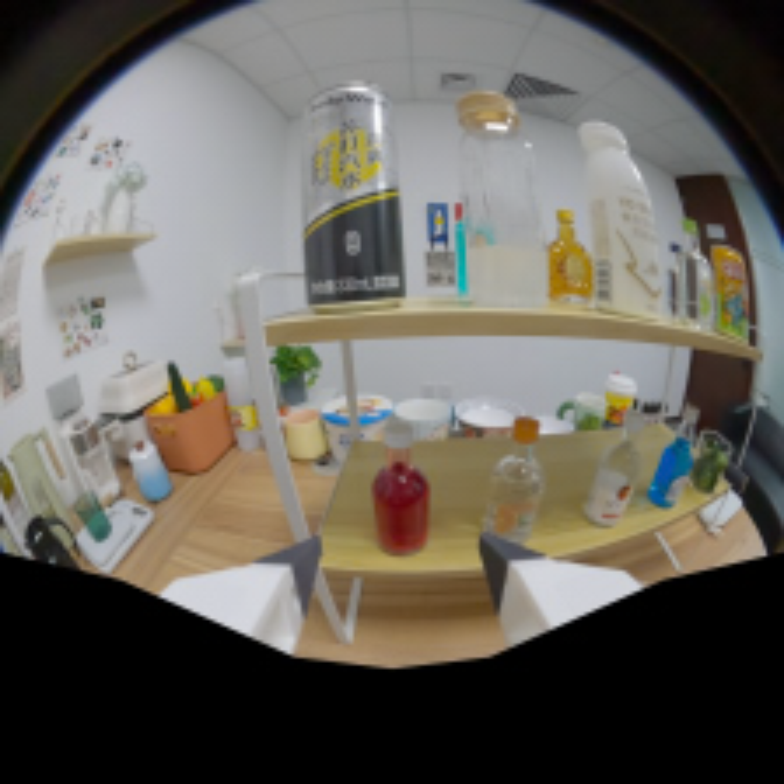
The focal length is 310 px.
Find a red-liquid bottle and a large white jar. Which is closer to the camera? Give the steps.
Red-liquid bottle: pixel (400, 491), depth ≈ 18.3 cm
Large white jar: pixel (628, 264), depth ≈ 12.7 cm
Compare the depths: 12.7 < 18.3
Closer to the camera: large white jar
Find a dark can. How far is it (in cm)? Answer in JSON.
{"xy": [348, 166], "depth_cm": 11.6}
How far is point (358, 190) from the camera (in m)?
0.12
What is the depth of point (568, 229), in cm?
22.0
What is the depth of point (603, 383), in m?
1.94
